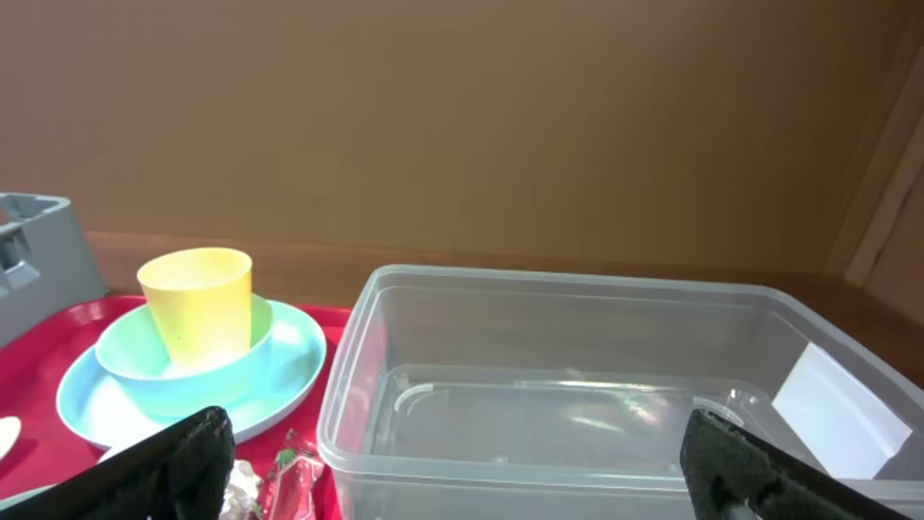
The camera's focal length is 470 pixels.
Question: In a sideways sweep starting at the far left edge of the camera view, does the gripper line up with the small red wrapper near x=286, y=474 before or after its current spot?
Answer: Before.

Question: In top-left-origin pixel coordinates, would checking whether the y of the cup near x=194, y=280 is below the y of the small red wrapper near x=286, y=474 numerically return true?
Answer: Yes.

